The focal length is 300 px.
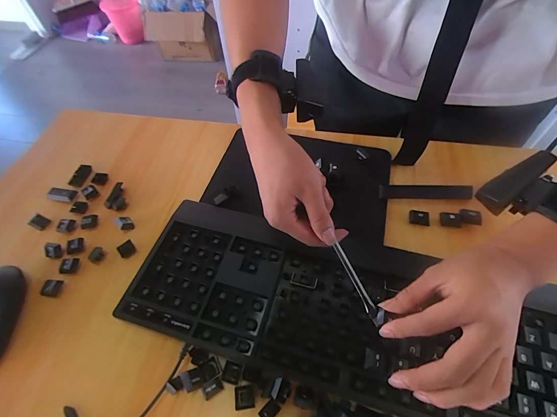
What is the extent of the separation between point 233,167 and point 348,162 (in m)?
0.168

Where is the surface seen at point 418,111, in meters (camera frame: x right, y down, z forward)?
(0.169, -0.117, 0.356)

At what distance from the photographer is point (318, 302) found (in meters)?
0.309

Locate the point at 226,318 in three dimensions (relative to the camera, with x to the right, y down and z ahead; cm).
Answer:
(-5.2, 10.9, 30.0)

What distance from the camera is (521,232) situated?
0.867 ft

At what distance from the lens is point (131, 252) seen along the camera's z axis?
1.188 feet

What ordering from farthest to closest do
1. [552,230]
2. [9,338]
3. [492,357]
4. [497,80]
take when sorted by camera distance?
1. [497,80]
2. [9,338]
3. [552,230]
4. [492,357]

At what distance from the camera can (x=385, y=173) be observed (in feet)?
1.409

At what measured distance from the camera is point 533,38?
31.3 cm

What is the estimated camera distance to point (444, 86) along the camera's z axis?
13.20 inches

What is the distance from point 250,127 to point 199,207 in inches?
5.57

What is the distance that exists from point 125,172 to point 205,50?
1.543 meters

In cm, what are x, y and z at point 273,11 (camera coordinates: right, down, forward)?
(-0.5, -21.9, 32.6)

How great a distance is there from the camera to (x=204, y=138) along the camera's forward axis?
1.543ft

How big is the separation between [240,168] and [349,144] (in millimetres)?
166

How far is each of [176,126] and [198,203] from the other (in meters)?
0.176

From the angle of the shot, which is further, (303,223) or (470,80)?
(470,80)

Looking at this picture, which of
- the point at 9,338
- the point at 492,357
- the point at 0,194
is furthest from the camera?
the point at 0,194

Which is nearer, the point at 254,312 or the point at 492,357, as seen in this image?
the point at 492,357

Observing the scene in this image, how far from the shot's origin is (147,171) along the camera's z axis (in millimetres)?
434

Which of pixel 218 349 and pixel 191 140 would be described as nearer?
pixel 218 349

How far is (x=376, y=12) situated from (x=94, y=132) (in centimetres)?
43.4

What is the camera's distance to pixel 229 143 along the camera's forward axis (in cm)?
46.0
